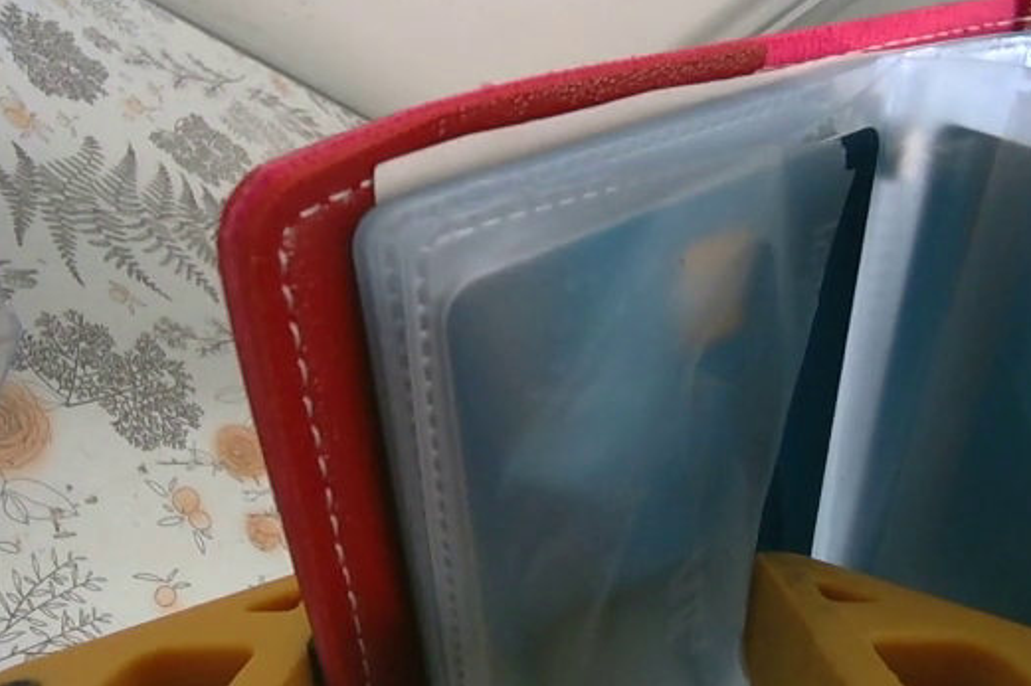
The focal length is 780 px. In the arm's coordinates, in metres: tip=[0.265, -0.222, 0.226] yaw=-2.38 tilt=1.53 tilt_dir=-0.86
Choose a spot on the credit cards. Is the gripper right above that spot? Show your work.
Credit cards: at (590, 463)
Going straight down, the gripper lands at: (559, 596)
Error right in the picture ≈ -0.019 m (measured in the arm's xy plane; from this camera angle, the point appears right of the landing spot)
Error up in the picture ≈ -0.007 m (measured in the arm's xy plane; from this camera angle, the point appears above the landing spot)
Picture right, in the arm's axes = (cos(yaw), sin(yaw)) = (cos(-2.38), sin(-2.38)) = (-0.724, -0.690)
Picture up, in the arm's axes = (-sin(yaw), cos(yaw)) = (0.690, -0.724)
Move = error right × picture right + error up × picture up = -0.019 × (-0.724, -0.690) + (-0.007) × (0.690, -0.724) = (0.009, 0.018) m
Goal = tip + move = (0.265, -0.222) + (0.009, 0.018) = (0.274, -0.204) m
Distance to move = √(0.009² + 0.018²) = 0.02012 m
Lined up (within 0.02 m)? 0.02012 ≥ 0.02, so no
